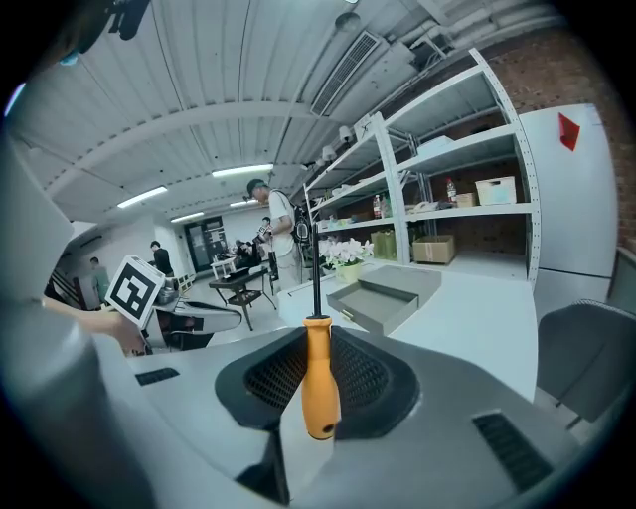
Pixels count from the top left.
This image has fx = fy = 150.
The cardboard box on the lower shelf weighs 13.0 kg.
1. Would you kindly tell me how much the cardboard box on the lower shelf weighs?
13.0 kg
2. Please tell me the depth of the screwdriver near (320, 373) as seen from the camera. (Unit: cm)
9.7 centimetres
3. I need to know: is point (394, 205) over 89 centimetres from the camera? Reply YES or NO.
YES
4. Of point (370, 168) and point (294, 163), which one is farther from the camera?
point (294, 163)
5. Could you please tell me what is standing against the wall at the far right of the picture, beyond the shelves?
It is a tall white fridge.
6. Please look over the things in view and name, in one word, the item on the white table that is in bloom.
Flowers
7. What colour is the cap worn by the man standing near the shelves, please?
Dark green or black
